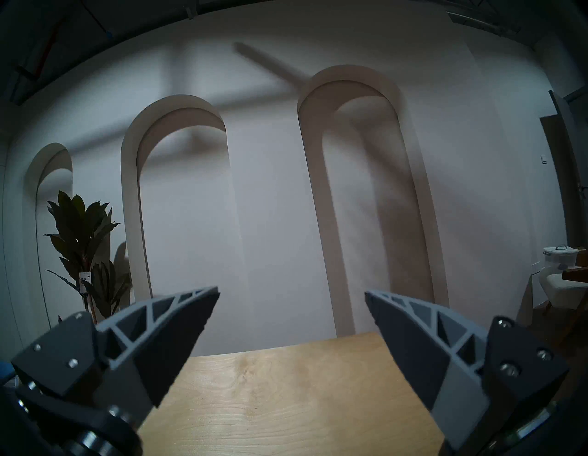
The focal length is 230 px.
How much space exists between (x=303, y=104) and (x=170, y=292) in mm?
1732

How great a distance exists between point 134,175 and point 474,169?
2.514m

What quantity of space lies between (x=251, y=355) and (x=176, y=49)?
2.136 m

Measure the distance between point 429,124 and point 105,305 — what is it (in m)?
2.464

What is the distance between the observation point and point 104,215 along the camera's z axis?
4.580 feet

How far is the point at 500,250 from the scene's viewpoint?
4.540 ft

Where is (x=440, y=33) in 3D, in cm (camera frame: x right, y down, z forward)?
(131.1, -170.4, 151.3)

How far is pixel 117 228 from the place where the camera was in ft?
4.637

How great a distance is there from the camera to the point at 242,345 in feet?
5.060

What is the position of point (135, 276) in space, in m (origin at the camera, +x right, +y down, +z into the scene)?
(-1.075, 0.336, 1.445)

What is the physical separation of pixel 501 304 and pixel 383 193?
1.212 meters

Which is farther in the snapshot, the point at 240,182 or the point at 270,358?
the point at 240,182

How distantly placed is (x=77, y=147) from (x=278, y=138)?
1595mm

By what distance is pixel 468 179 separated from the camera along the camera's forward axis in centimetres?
142.2

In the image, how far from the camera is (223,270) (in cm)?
157.8

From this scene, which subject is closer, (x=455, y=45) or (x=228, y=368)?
(x=228, y=368)

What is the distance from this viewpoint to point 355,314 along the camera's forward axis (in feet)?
5.102

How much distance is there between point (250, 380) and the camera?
17.40 inches

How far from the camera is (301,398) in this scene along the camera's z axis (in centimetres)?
36.3

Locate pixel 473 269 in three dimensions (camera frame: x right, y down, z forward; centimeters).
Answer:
(125.8, 28.4, 137.9)

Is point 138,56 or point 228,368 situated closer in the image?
point 228,368
